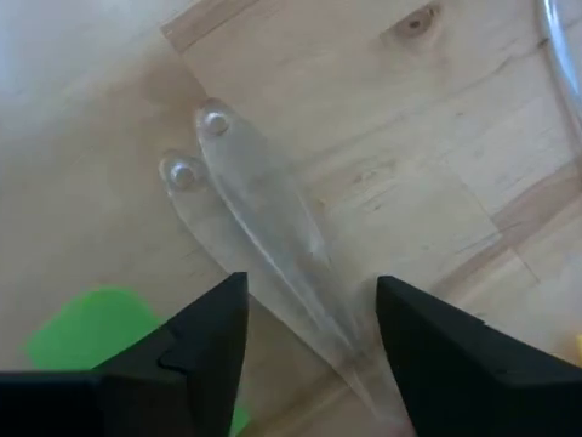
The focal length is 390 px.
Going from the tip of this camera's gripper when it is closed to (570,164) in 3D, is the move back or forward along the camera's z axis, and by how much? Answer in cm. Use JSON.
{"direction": "forward", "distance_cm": 2.6}

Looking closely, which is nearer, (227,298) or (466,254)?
(227,298)

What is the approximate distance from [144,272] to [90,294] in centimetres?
2.3

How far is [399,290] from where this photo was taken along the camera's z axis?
95 mm

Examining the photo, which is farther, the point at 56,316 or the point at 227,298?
the point at 56,316

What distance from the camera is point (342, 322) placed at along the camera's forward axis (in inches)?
4.89

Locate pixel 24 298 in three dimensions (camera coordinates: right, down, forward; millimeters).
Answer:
(-93, 28, 133)

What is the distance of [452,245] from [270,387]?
74mm

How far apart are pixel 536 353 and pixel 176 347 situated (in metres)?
0.059

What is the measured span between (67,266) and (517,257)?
0.151 m

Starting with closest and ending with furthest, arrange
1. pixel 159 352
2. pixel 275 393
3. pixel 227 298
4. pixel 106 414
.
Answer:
1. pixel 106 414
2. pixel 159 352
3. pixel 227 298
4. pixel 275 393

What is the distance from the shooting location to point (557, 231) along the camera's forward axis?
0.430 ft

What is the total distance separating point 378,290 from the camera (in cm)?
10.6

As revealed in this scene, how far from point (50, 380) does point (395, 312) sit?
0.247 ft

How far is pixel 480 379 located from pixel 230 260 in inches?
3.23

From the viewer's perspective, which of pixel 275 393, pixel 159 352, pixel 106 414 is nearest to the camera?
pixel 106 414

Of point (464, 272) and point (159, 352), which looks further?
point (464, 272)

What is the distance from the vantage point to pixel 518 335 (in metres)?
0.125

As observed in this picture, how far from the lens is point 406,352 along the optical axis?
88 mm

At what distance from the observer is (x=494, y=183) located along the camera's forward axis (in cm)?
13.4

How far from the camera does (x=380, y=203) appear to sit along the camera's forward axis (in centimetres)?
13.2

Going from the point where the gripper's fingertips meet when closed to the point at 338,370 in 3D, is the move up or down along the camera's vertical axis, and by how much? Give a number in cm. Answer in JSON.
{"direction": "down", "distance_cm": 2.7}

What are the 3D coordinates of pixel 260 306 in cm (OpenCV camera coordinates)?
(-1.0, 2.8, 12.4)

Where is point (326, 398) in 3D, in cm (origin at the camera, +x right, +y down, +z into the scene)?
(1.1, 5.6, 12.1)

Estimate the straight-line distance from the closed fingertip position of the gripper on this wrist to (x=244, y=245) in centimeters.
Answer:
3.0

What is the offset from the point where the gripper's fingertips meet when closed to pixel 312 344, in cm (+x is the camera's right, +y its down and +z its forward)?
(0.0, 1.9, 1.3)

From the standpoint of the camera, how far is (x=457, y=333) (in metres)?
0.072
